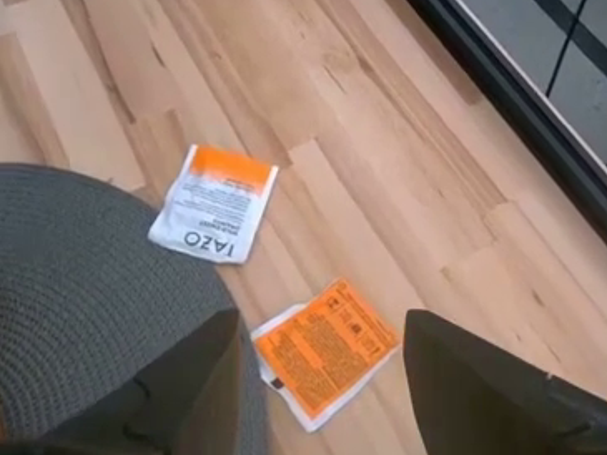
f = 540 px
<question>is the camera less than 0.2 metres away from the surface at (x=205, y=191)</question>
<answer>No.</answer>
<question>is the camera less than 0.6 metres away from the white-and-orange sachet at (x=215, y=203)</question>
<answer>Yes.</answer>
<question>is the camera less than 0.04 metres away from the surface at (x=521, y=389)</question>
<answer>No.</answer>
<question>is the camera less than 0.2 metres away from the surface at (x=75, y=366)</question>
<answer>No.</answer>
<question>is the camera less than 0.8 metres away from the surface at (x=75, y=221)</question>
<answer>Yes.</answer>
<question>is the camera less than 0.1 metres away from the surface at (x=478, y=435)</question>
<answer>Yes.</answer>
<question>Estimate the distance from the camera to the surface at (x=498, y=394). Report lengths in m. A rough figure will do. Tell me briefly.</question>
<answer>0.07 metres, roughly.</answer>
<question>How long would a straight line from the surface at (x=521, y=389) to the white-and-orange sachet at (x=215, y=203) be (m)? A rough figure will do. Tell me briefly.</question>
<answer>That's roughly 0.29 metres.</answer>
